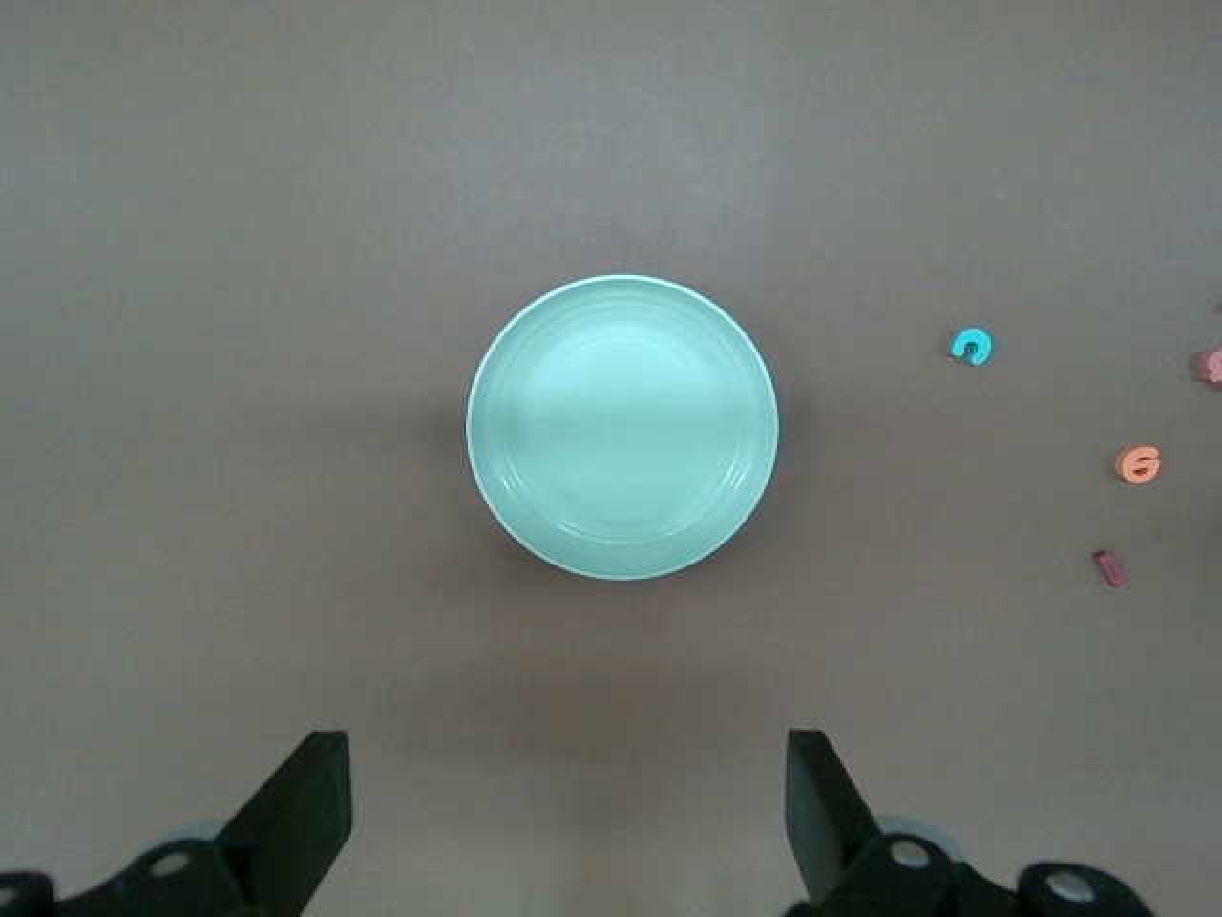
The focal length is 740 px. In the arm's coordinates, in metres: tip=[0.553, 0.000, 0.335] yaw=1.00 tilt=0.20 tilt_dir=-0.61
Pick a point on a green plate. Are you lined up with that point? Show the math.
Green plate: at (623, 426)
Spot straight below the gripper: (604, 417)
Offset right in the image ≈ 0.013 m
Offset up in the image ≈ -0.007 m
Image right, in the arm's axes = (cos(yaw), sin(yaw)) = (cos(1.00), sin(1.00)) = (0.540, 0.841)
Image up, in the arm's axes = (-sin(yaw), cos(yaw)) = (-0.841, 0.540)
Move = offset right · image right + offset up · image up = 0.013 · (0.540, 0.841) + (-0.007) · (-0.841, 0.540) = (0.013, 0.007) m
Goal = tip + move = (0.553, 0.000) + (0.013, 0.007) = (0.566, 0.007) m
Length of the move = √(0.013² + 0.007²) = 0.015 m
Lined up (within 0.02 m)? 0.015 < 0.02, so yes
